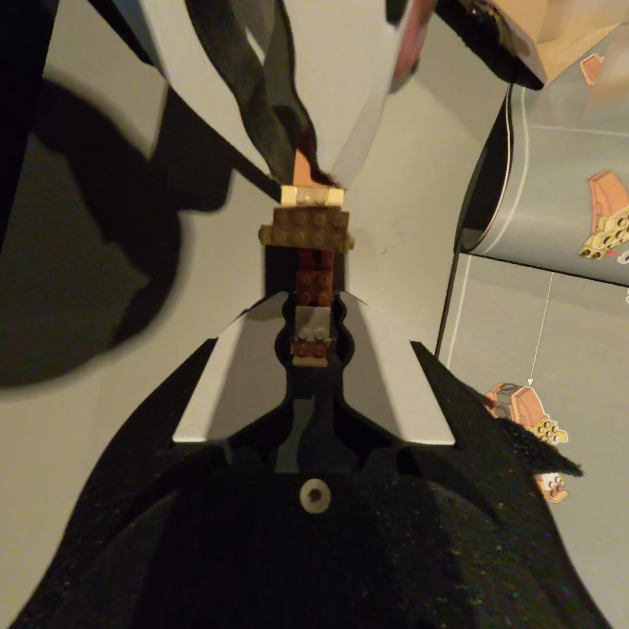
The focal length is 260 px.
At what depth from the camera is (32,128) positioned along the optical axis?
159 mm

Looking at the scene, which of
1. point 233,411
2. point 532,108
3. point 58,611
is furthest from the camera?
point 532,108

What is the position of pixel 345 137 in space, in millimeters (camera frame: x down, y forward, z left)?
(-51, 76, -9)

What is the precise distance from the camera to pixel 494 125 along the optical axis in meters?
0.155

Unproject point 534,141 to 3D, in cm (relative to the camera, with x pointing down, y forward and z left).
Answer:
(-8.4, 12.7, -10.6)

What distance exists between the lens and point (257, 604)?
38mm

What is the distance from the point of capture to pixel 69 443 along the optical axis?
6.09 inches

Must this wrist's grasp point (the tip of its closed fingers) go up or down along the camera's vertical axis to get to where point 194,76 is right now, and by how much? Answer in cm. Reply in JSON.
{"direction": "up", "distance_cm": 5.8}

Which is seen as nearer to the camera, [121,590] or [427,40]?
[121,590]

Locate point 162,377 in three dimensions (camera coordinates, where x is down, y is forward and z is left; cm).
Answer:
(3.7, 15.5, 9.0)

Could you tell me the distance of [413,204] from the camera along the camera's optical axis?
0.155 meters

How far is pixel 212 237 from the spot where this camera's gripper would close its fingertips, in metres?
0.072

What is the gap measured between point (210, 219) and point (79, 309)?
3.72 inches

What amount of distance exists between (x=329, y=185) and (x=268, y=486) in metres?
0.103

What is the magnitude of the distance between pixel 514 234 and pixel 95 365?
0.236 meters

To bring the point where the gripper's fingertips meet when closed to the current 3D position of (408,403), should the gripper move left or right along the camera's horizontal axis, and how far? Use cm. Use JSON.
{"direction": "right", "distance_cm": 2.6}

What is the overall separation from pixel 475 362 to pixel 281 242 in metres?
0.126

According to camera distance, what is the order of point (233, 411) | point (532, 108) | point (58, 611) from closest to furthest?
point (58, 611)
point (233, 411)
point (532, 108)

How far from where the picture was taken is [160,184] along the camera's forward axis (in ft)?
0.518

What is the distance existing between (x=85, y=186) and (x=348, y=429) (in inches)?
7.92

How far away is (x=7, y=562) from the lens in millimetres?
153

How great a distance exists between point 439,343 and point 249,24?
8.58 inches

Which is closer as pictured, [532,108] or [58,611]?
[58,611]

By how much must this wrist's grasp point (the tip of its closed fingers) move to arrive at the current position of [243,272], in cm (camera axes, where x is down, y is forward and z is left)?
(-1.5, 1.2, 4.2)

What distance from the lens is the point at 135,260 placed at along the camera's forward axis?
157 millimetres

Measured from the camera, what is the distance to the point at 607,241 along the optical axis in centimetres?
11.9

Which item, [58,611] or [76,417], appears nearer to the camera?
[58,611]
